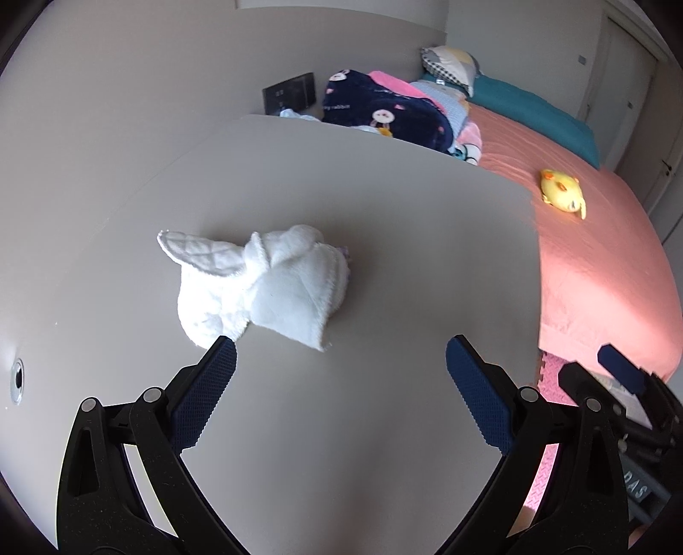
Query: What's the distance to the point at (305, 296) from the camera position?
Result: 120 millimeters
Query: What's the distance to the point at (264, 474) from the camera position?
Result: 117 millimeters
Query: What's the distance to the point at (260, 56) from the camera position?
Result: 343 millimeters
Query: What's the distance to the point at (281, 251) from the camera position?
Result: 136 millimeters
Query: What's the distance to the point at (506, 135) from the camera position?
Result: 1041 millimeters
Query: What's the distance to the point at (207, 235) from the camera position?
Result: 223 millimeters
